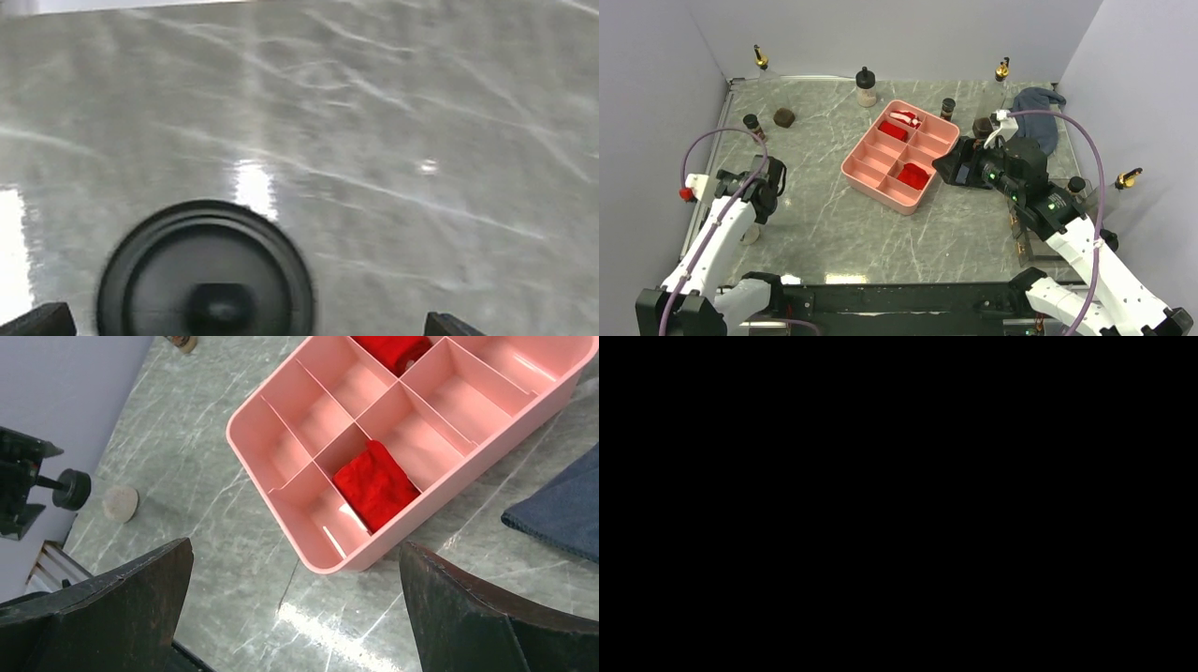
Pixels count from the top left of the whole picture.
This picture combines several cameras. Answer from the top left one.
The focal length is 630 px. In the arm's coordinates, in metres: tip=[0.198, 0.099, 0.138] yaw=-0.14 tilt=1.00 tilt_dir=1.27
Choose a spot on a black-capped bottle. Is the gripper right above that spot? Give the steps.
Black-capped bottle: at (205, 311)
Going straight down, the gripper lands at: (246, 323)
Offset right in the image ~ -0.009 m
Offset up in the image ~ 0.003 m
Image right, in the arm's axes = (cos(yaw), sin(yaw)) = (cos(-0.14), sin(-0.14)) = (0.990, -0.140)
Image up, in the arm's axes = (-sin(yaw), cos(yaw)) = (0.140, 0.990)
Move = offset right * image right + offset up * image up = -0.009 * (0.990, -0.140) + 0.003 * (0.140, 0.990) = (-0.008, 0.004) m
Goal = tip + move = (0.198, 0.099) + (-0.008, 0.004) = (0.190, 0.103) m
Length of the move = sqrt((-0.008)**2 + 0.004**2) = 0.009 m
Lined up (within 0.02 m)? 0.009 < 0.02, so yes
